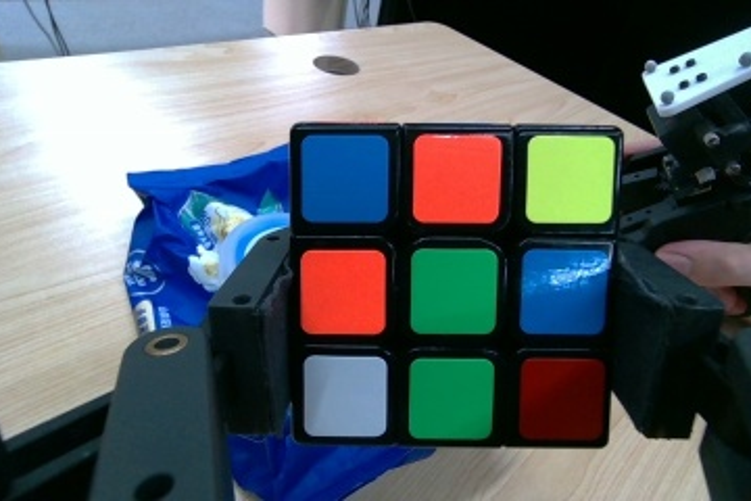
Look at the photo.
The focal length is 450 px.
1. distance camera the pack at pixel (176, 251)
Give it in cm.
Roughly 22.0 cm from the viewpoint.
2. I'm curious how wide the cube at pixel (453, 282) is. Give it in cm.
6.1 cm
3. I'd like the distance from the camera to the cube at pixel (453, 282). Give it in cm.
8.6 cm.
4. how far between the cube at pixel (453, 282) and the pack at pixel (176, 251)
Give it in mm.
They're about 177 mm apart.
